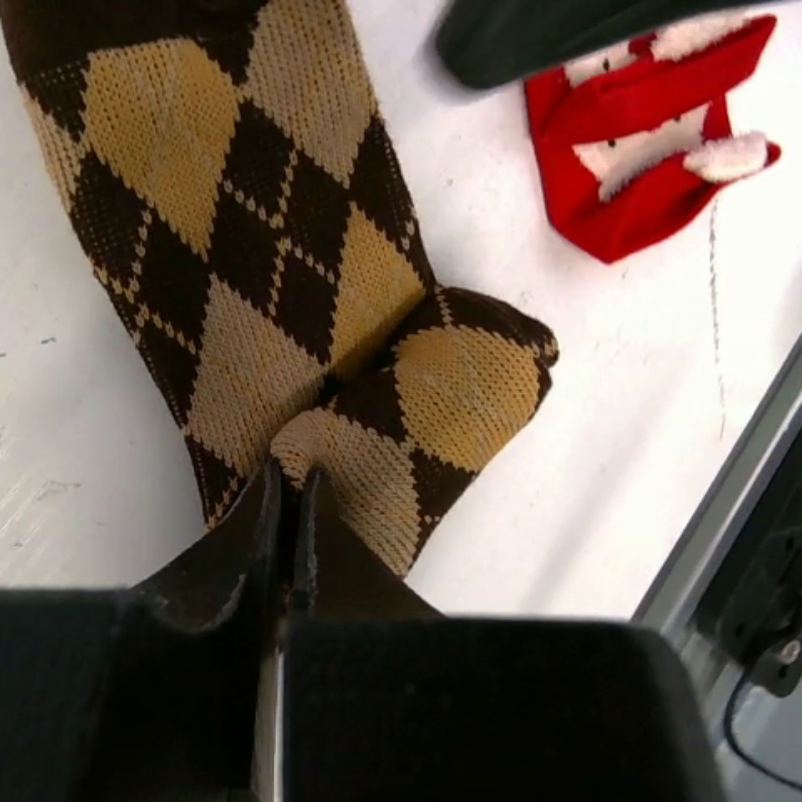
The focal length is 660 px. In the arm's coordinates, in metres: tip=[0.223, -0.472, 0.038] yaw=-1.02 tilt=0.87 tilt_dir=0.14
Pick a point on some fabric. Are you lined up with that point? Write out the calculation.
Fabric: pixel (637, 146)
Going straight down, the gripper lands at: (263, 463)
Error right in the image ≈ 0.118 m
Error up in the image ≈ 0.093 m
Image right, in the arm's axes = (cos(yaw), sin(yaw)) = (cos(-1.02), sin(-1.02)) = (0.523, -0.852)
Image up, in the arm's axes = (-sin(yaw), cos(yaw)) = (0.852, 0.523)
Move = error right × image right + error up × image up = 0.118 × (0.523, -0.852) + 0.093 × (0.852, 0.523) = (0.141, -0.052) m
New position = tip + move = (0.223, -0.472) + (0.141, -0.052) = (0.364, -0.524) m
Distance to move = √(0.141² + (-0.052)²) = 0.150 m
Lined up (within 0.02 m)? 0.150 ≥ 0.02, so no
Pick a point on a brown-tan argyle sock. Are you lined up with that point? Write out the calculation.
Brown-tan argyle sock: pixel (221, 162)
Going straight down, the gripper lands at: (263, 463)
Error right in the image ≈ -0.016 m
Error up in the image ≈ 0.070 m
Image right, in the arm's axes = (cos(yaw), sin(yaw)) = (cos(-1.02), sin(-1.02)) = (0.523, -0.852)
Image up, in the arm's axes = (-sin(yaw), cos(yaw)) = (0.852, 0.523)
Move = error right × image right + error up × image up = -0.016 × (0.523, -0.852) + 0.070 × (0.852, 0.523) = (0.051, 0.050) m
New position = tip + move = (0.223, -0.472) + (0.051, 0.050) = (0.274, -0.422) m
Distance to move = √(0.051² + 0.050²) = 0.071 m
Lined up (within 0.02 m)? 0.071 ≥ 0.02, so no
